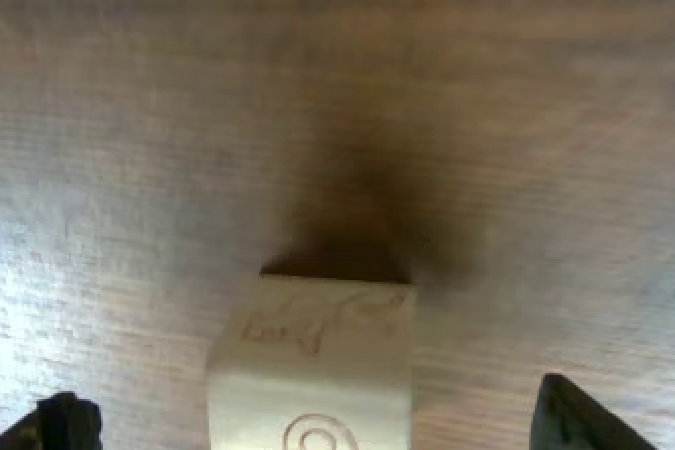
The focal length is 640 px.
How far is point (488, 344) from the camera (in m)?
0.117
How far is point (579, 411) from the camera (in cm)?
7.7
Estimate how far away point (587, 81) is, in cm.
9.9
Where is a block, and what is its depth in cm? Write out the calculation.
Location: (312, 393)
Edges: (208, 401), (411, 411)
Size in the image = √((411 - 208)² + (411 - 401)²) = 203 px
True size ≈ 2.8 cm
Distance from the camera = focal length · true size / size in the image = 640 · 2.8 / 203 = 8.8 cm
